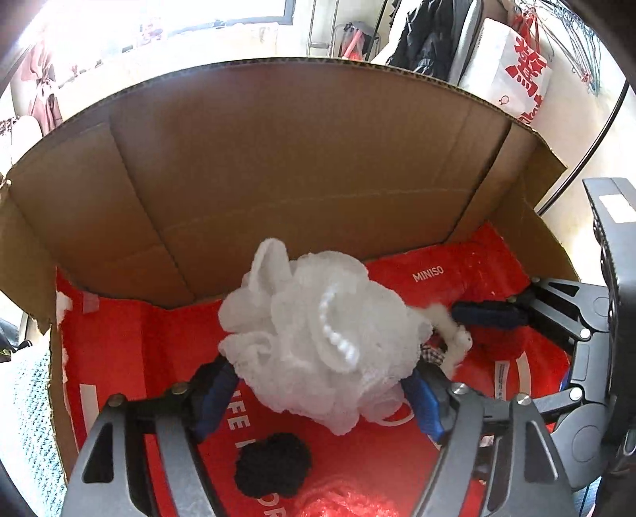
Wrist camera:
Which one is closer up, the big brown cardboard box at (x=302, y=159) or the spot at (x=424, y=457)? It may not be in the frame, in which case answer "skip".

the big brown cardboard box at (x=302, y=159)

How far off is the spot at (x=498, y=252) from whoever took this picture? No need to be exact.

20 centimetres

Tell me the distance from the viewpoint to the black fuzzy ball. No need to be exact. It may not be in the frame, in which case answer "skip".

8 centimetres

